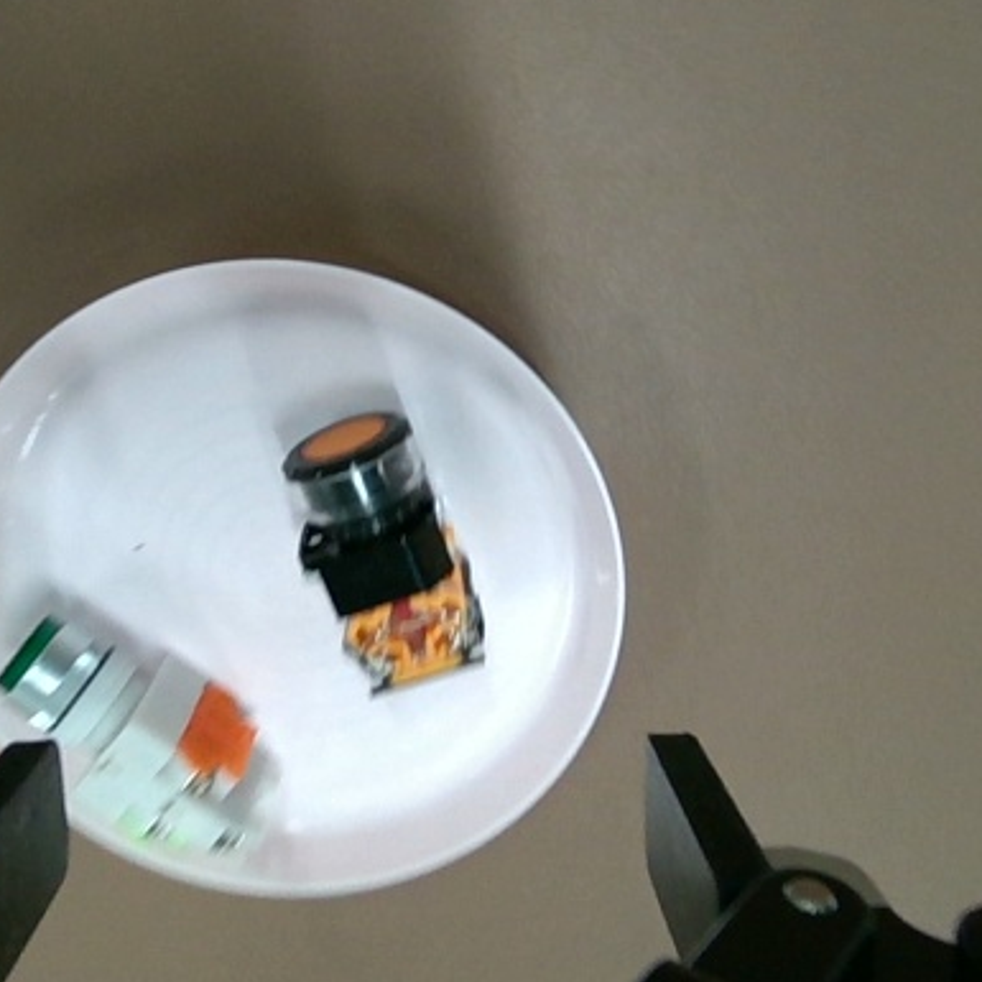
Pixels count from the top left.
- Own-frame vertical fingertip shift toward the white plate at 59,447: up
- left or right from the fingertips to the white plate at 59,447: left
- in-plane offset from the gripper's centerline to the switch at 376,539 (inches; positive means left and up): 0.0, 0.5
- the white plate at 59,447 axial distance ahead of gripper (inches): 4.2
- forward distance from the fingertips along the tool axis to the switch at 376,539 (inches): 3.4
